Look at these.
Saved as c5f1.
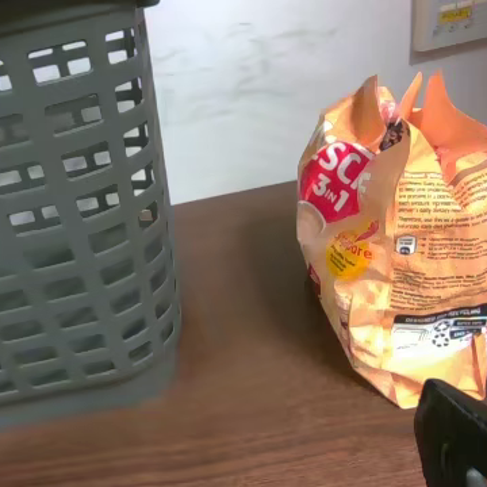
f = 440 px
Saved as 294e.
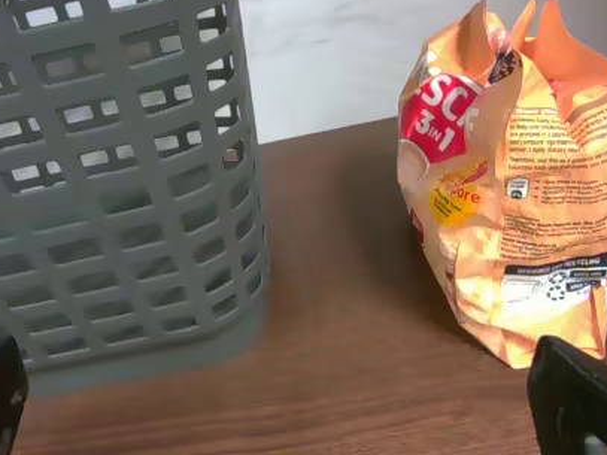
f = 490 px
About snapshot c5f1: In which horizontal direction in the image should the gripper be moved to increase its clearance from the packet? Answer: left
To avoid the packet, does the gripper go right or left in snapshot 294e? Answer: left
